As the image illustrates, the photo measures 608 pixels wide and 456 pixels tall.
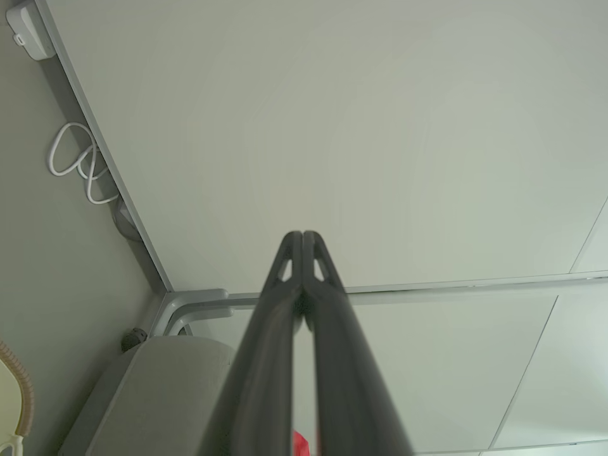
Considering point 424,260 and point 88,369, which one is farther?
point 424,260

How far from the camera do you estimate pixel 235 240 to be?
82.1cm

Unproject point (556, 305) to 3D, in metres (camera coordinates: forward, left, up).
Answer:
(0.893, -0.754, -0.232)

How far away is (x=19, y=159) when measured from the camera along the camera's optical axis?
557 mm

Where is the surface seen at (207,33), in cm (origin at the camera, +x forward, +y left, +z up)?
(56.2, 17.8, 36.1)

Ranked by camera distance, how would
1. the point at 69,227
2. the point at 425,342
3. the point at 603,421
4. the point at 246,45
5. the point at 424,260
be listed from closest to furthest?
1. the point at 246,45
2. the point at 69,227
3. the point at 424,260
4. the point at 425,342
5. the point at 603,421

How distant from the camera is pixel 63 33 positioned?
56.4 centimetres

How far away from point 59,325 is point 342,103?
724mm

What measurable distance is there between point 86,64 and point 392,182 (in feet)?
2.242

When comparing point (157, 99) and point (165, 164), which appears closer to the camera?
point (157, 99)

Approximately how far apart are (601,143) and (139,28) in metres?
0.992

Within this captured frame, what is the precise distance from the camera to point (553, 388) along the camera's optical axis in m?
1.129

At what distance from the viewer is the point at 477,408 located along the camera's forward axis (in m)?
1.232

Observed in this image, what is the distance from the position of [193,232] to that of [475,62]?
29.11 inches

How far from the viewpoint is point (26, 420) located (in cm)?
38.5

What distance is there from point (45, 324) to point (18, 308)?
67 millimetres

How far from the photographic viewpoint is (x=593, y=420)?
1264mm

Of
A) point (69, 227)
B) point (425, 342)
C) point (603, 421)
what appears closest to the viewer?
point (69, 227)

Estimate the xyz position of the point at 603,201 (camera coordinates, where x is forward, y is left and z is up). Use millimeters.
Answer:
(725, -745, 66)

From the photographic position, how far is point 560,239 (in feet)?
2.591

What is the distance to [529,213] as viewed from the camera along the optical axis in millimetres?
751

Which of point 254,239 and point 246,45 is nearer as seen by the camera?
point 246,45

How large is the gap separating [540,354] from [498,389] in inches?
9.27
